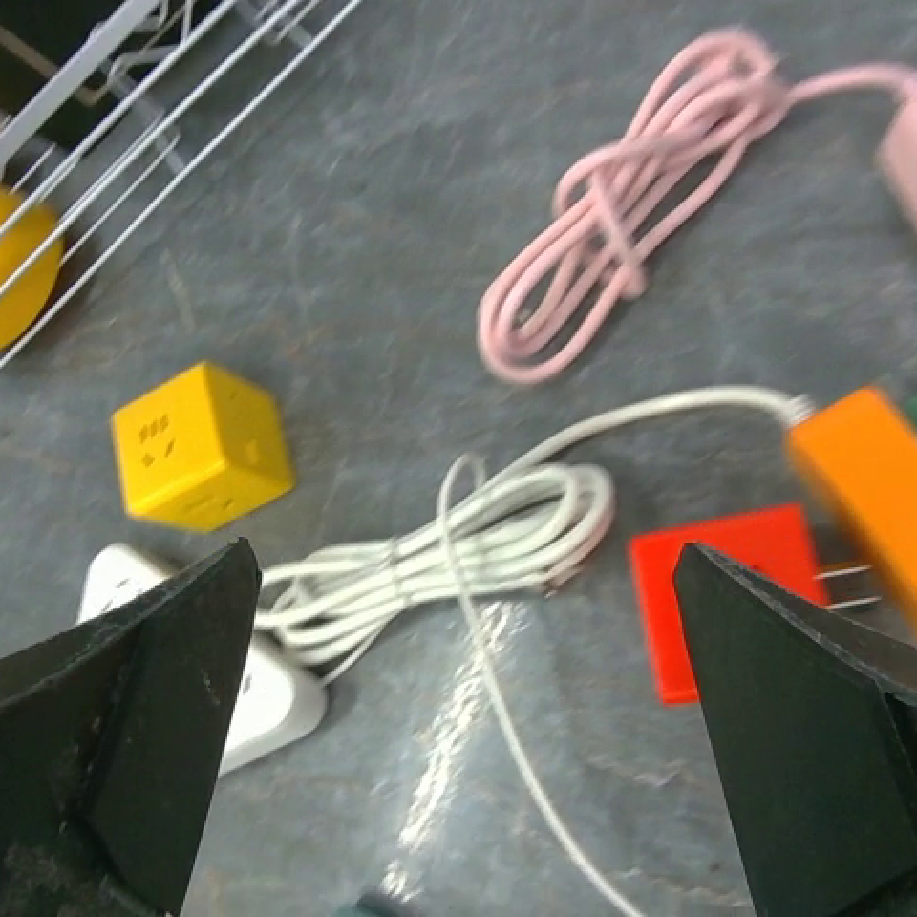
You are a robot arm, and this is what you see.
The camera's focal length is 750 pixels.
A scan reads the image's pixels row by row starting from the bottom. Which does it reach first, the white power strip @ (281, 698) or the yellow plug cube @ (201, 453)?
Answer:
The white power strip
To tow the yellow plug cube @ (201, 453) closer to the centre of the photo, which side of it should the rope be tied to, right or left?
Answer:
Right
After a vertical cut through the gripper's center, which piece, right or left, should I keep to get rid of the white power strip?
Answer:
Right
